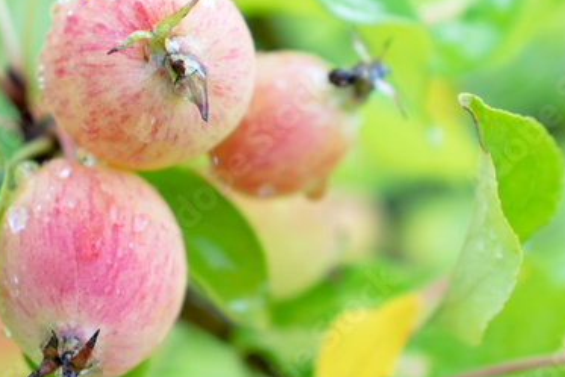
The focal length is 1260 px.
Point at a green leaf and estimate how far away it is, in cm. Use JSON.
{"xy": [499, 215], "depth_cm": 22.7}
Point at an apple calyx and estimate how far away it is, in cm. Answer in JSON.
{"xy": [174, 59], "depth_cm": 21.3}
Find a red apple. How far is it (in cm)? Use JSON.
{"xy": [85, 271], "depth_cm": 21.5}
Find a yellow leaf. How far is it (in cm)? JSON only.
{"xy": [364, 352], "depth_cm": 27.4}
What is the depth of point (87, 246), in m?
0.217
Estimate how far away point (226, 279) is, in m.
0.267
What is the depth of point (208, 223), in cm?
26.4
